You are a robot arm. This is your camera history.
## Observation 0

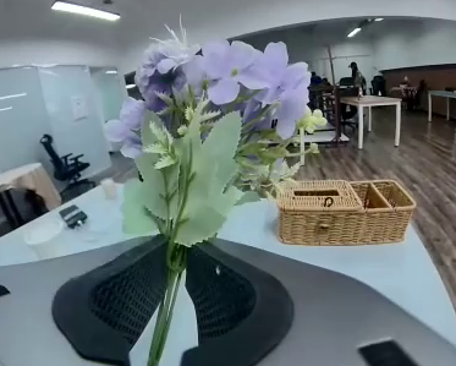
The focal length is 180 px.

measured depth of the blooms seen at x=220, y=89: 0.10 metres
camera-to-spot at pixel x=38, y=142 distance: 1.99 metres
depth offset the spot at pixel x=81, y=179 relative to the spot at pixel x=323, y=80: -1.25 metres
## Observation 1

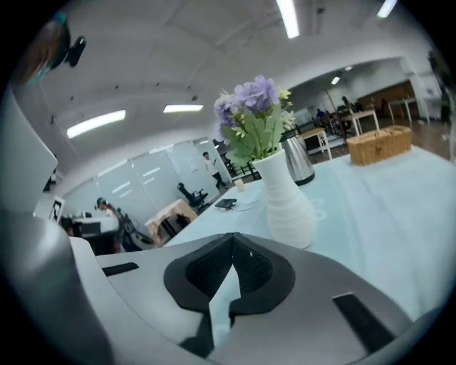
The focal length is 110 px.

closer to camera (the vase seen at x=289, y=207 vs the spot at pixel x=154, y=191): The vase seen at x=289, y=207
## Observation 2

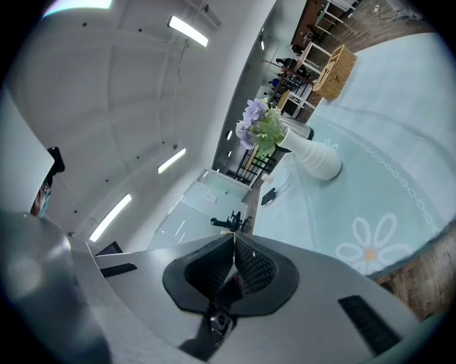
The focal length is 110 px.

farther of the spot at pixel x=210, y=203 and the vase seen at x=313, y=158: The spot at pixel x=210, y=203
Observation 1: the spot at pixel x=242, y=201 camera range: 0.56 metres
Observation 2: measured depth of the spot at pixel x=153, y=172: 3.37 metres
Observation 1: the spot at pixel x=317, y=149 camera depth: 2.75 metres
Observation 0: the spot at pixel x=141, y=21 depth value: 2.72 metres
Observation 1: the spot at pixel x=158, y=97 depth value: 2.23 metres
